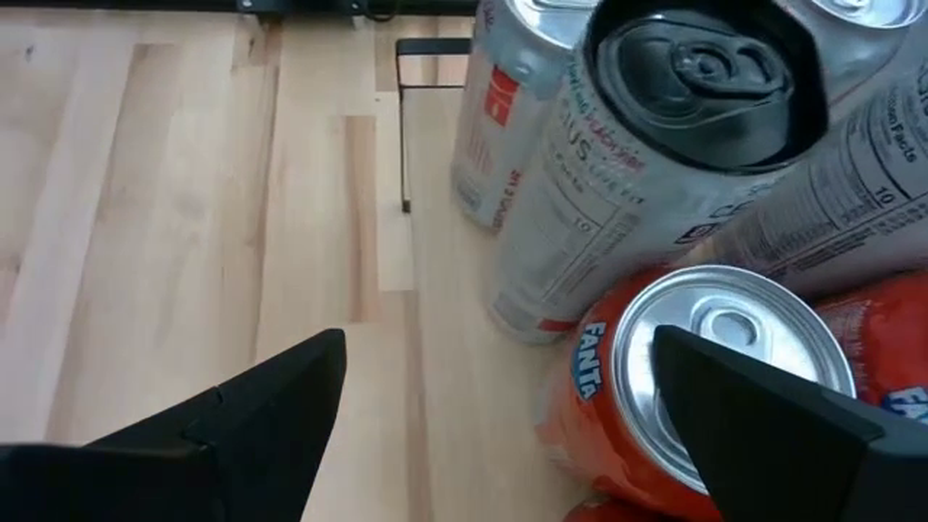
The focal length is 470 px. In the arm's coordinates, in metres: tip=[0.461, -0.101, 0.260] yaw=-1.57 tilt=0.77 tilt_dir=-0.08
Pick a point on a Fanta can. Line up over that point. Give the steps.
Fanta can: pixel (595, 413)
Where the gripper would land: (464, 406)
Offset right in the image ≈ 0.023 m
Offset up in the image ≈ -0.014 m
Image right, in the arm's axes = (cos(yaw), sin(yaw)) = (cos(-1.57), sin(-1.57)) = (0.001, -1.000)
Image up, in the arm's axes = (-sin(yaw), cos(yaw)) = (1.000, 0.001)
Move = offset right × image right + offset up × image up = 0.023 × (0.001, -1.000) + (-0.014) × (1.000, 0.001) = (-0.014, -0.023) m
Target = tip + move = (0.461, -0.101) + (-0.014, -0.023) = (0.447, -0.124) m
Length of the move = √((-0.014)² + (-0.023)²) = 0.027 m
Already lined up (within 0.02 m)? 0.027 ≥ 0.02, so no
